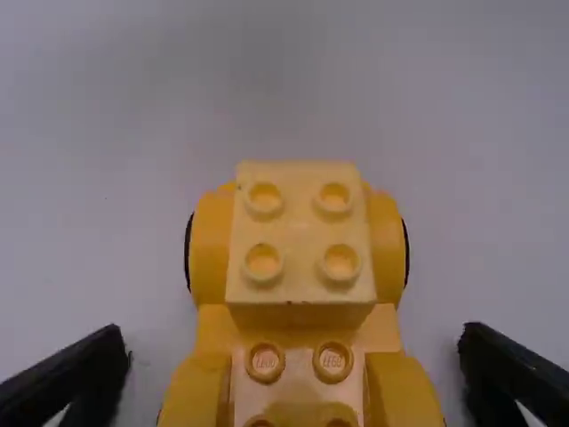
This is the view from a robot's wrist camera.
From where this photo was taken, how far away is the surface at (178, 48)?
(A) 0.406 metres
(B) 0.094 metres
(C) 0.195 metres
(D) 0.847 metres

C

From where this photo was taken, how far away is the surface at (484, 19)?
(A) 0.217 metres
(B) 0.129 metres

A

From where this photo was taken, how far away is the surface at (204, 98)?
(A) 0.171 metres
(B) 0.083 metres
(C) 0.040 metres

A

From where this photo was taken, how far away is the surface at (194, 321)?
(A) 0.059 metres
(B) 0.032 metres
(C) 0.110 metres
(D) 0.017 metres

C

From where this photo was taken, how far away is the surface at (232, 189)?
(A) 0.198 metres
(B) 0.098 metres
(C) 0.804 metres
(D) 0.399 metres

B

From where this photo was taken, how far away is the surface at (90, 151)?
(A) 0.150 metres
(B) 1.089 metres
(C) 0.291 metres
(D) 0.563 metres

A

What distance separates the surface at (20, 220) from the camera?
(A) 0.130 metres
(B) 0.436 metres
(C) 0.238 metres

A

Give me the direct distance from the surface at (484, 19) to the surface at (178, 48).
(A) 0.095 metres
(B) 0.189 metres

B

